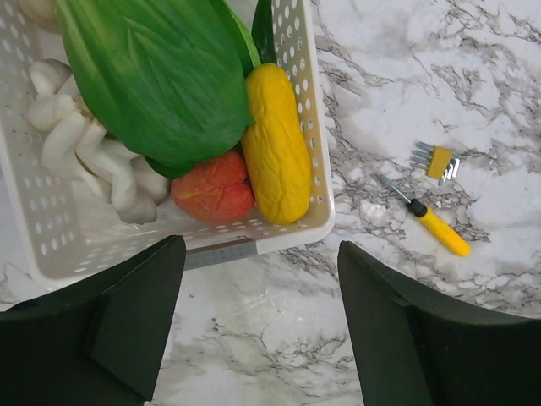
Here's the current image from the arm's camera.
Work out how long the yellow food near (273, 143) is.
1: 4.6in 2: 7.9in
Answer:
1
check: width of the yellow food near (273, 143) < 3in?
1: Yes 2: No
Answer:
1
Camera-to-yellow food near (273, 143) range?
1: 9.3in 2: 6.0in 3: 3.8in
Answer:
1
